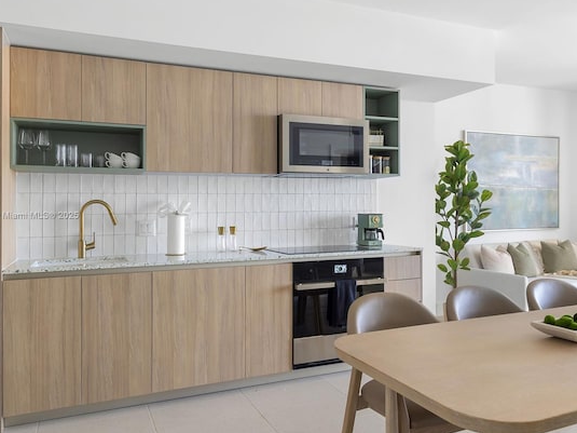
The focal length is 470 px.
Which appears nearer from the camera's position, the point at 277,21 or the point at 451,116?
the point at 277,21

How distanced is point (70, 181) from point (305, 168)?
1.67 metres

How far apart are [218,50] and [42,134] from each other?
48.6 inches

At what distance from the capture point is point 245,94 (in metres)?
3.42

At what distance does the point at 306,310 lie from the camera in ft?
11.0

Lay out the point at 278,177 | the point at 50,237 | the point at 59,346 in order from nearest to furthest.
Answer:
the point at 59,346
the point at 50,237
the point at 278,177

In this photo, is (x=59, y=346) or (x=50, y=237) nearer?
(x=59, y=346)

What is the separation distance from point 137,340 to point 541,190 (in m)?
5.16

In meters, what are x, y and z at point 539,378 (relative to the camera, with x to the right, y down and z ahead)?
(0.67, 0.43, 1.27)

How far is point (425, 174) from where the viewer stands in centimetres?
470

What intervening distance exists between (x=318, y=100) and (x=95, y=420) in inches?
105

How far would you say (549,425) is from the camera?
102 cm

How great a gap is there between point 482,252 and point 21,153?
4.36 meters

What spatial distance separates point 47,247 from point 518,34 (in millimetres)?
4051

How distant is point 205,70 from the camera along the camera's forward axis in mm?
3296

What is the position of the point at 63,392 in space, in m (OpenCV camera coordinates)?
(-1.29, 1.01, 2.69)

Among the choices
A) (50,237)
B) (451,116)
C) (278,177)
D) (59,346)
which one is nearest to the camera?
(59,346)

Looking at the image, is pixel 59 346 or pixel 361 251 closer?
pixel 59 346

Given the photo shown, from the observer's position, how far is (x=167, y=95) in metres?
3.18

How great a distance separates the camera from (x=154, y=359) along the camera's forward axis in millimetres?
2893

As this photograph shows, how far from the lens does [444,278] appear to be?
512cm

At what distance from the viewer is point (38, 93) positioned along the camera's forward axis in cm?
288

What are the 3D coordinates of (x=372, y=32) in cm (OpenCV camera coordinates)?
(61, -134, 343)
